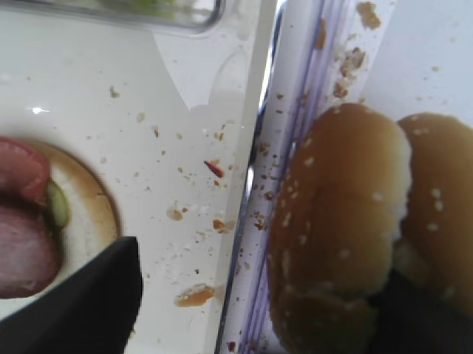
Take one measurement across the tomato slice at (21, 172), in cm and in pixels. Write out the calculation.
Actual size ≈ 2.4 cm
Endpoints: (17, 195), (27, 145)
Apparent size = √((27 − 17)² + (195 − 145)²) = 51 px
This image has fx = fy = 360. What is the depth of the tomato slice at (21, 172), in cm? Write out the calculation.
Distance from the camera = focal length × actual size / apparent size = 360 × 2.4 / 51 = 16.9 cm
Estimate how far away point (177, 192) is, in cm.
18.1
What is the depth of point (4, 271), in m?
0.174
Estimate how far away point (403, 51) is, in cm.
14.6
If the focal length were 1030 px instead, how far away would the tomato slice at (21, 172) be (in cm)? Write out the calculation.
Distance from the camera = focal length × actual size / apparent size = 1030 × 2.4 / 51 = 48.5 cm
